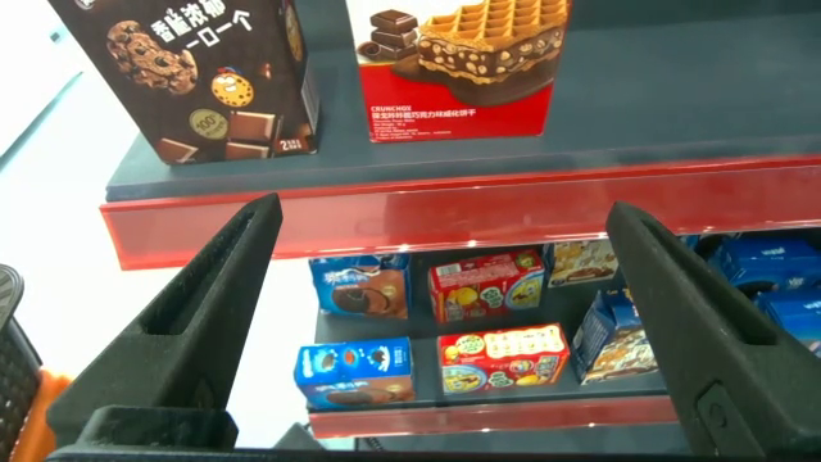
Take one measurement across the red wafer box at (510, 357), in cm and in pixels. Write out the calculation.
Actual size ≈ 13.5 cm
Opposite edges: (441, 365), (569, 352)
Size in pixels = √((569 - 441)² + (365 - 352)²) = 129 px
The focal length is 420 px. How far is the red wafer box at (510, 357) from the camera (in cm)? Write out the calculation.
Distance = focal length · actual size / size in pixels = 420 · 13.5 / 129 = 44.0 cm
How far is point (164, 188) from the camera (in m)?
0.200
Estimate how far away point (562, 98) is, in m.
0.225
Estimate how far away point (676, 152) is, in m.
0.198
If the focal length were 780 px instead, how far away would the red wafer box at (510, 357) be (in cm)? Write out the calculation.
Distance = focal length · actual size / size in pixels = 780 · 13.5 / 129 = 81.6 cm
